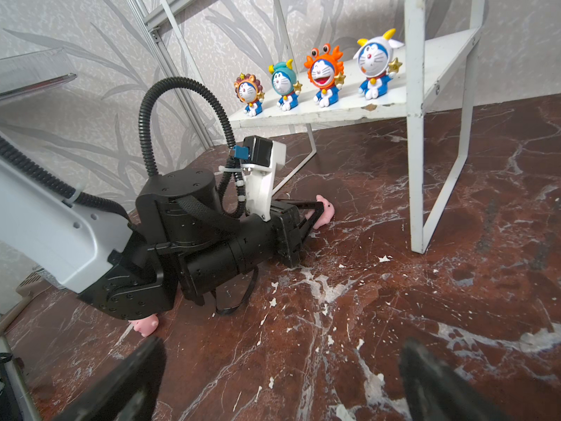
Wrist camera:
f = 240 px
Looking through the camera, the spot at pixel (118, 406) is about seven centimetres away.
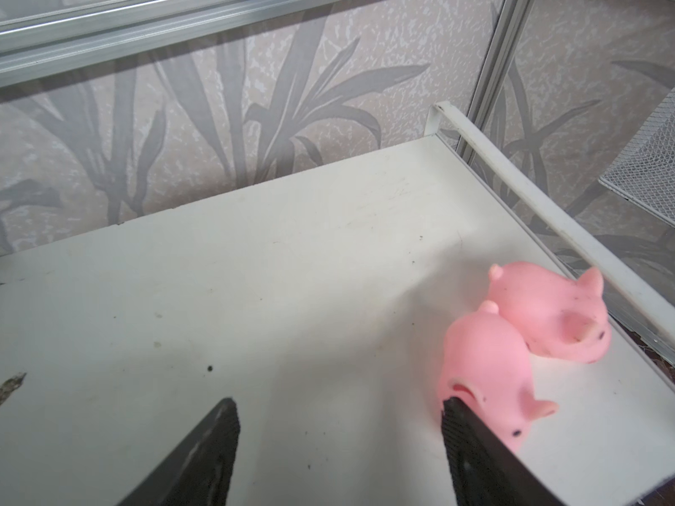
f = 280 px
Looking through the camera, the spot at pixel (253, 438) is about eleven centimetres away.
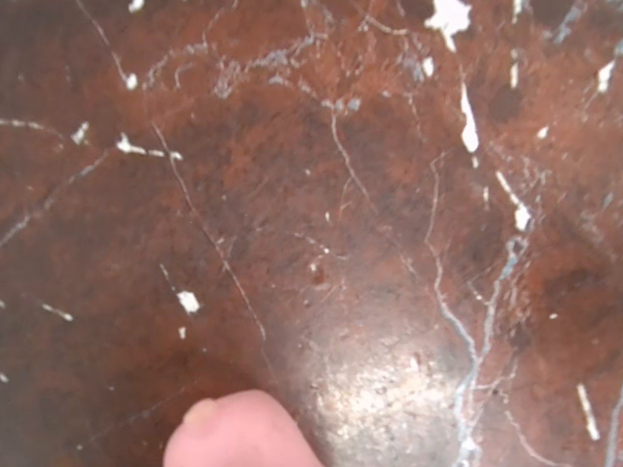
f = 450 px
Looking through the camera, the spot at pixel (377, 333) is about eleven centimetres away.
